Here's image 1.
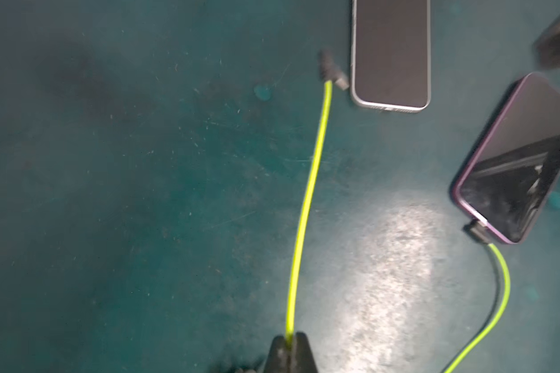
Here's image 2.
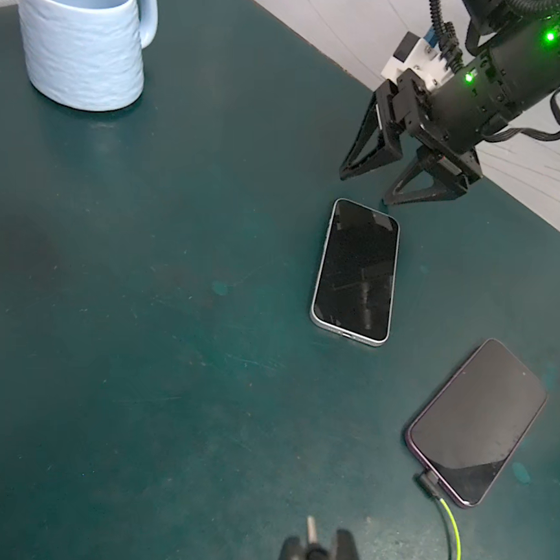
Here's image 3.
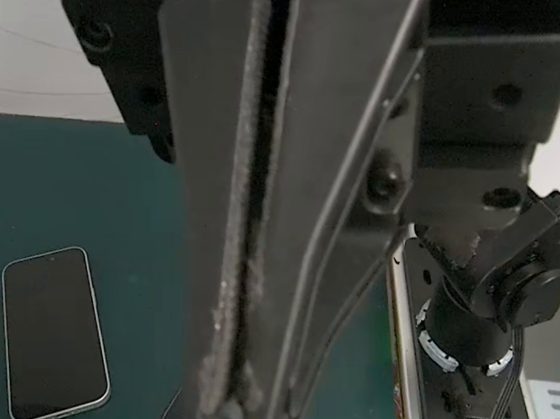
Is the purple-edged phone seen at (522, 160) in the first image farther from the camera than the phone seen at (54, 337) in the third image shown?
no
